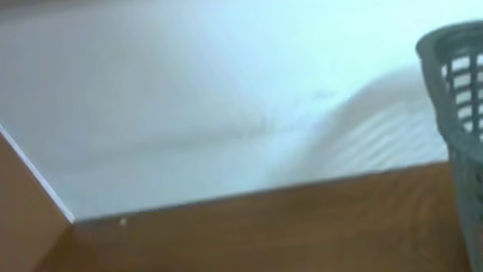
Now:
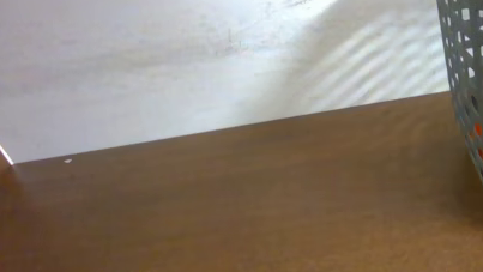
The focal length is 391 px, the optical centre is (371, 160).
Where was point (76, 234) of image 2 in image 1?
out of view
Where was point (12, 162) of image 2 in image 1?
[72, 221]
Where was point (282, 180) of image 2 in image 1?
[314, 257]
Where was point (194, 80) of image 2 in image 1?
[232, 155]
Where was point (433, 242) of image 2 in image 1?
out of view
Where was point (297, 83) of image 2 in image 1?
[321, 155]
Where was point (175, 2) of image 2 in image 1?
[217, 96]
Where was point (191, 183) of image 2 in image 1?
[237, 256]
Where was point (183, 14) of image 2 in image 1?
[224, 105]
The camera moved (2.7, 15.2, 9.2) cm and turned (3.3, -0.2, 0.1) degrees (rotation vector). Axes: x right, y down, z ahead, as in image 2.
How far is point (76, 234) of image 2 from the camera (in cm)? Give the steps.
Match in image 1: out of view, so can't triangulate
Depth ~ 44.0 cm
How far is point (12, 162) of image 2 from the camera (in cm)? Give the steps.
Match in image 1: (72, 221)
Lens distortion: too large to triangulate
Depth ~ 63.5 cm
